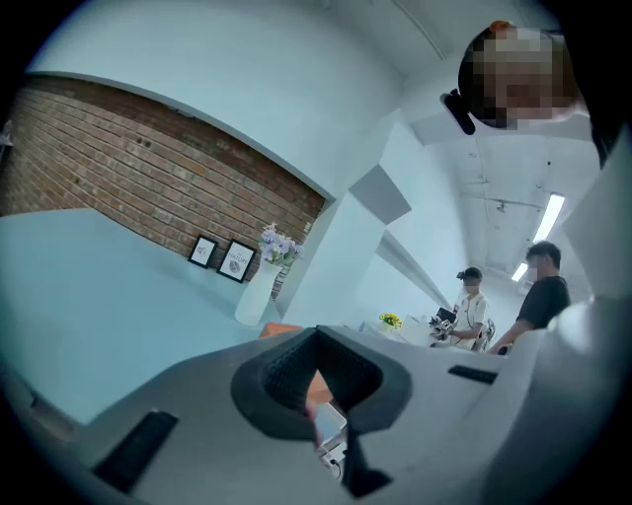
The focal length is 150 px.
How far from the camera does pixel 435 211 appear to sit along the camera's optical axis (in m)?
1.416

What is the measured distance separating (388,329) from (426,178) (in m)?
1.500

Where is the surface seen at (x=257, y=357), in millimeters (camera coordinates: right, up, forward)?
(-29, -52, 62)

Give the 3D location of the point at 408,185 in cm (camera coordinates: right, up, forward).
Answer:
(56.6, 40.9, 77.5)

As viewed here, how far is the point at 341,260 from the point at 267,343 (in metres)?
0.803

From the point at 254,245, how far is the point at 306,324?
569 mm

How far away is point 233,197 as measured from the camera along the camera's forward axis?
0.705 m

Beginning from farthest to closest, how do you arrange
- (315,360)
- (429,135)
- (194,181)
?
(429,135)
(194,181)
(315,360)

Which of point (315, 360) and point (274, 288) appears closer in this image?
point (315, 360)

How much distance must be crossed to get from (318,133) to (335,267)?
0.762m

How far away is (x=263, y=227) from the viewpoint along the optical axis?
0.816 metres

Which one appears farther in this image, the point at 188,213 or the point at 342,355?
the point at 188,213

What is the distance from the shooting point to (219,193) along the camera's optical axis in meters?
0.667

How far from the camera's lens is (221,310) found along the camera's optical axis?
1.540ft

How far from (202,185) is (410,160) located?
1.194 metres

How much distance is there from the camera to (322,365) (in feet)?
0.315

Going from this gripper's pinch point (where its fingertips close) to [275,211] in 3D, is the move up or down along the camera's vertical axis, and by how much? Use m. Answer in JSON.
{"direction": "up", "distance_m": 0.292}

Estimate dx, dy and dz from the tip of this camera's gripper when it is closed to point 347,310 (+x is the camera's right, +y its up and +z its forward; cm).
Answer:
(21.2, -34.1, 86.7)

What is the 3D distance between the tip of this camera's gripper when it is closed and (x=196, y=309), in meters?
0.501

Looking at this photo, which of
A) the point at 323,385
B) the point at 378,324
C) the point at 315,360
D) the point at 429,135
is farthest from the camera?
the point at 378,324

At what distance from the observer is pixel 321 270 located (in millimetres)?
818

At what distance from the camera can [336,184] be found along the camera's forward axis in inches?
31.75

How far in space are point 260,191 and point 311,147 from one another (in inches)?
14.37

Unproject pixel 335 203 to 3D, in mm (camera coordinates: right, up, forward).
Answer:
(116, 286, 832)

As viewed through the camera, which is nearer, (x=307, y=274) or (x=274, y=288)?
(x=307, y=274)

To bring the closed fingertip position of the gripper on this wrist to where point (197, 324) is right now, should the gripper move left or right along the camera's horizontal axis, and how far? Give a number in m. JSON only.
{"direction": "left", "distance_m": 0.348}

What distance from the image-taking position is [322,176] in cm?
75.7
